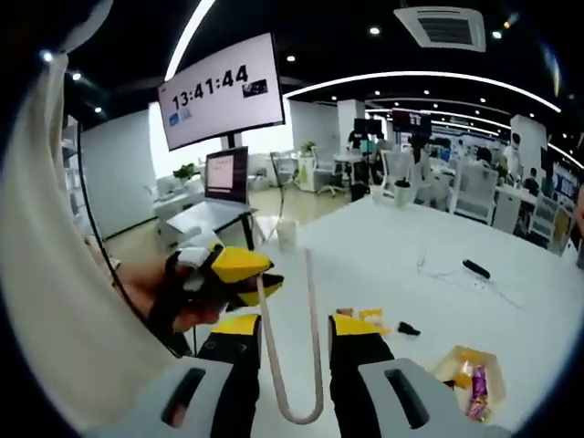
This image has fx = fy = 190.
Question: Figure out whether the white cup at pixel (286, 233) or the laptop at pixel (225, 173) is nearer the camera.
1: the white cup
2: the laptop
Answer: 1

Question: Please identify which of the spot at (227, 266) and the spot at (411, 264) is nearest the camera.
1: the spot at (227, 266)
2: the spot at (411, 264)
Answer: 1

Question: Depth-wise, the spot at (412, 101) or the clock screen at pixel (224, 88): which comes first?
1: the spot at (412, 101)
2: the clock screen at pixel (224, 88)
Answer: 2

Question: How much farther from the viewer is the spot at (179, 170) than the white table at pixel (383, 255)?
1: 3.501 m
2: 0.804 m
3: 1.678 m
Answer: 3

Question: What is the direct line distance between the clock screen at pixel (224, 88) and the white cup at pixel (286, 233)?
1: 1.000 m
2: 0.567 m
Answer: 2

Question: How much more depth does the spot at (433, 140) have than the spot at (161, 265)?
1: 2.372 m
2: 7.322 m
3: 1.350 m
4: 4.167 m
Answer: 4

Question: Camera-to-spot at (260, 166) range?
1: 4.842 m
2: 3.349 m
3: 10.121 m
4: 7.000 m
Answer: 1

Question: dist the white table at pixel (383, 255) to the spot at (411, 264)?
1: 0.095 m
2: 0.152 m
Answer: 1

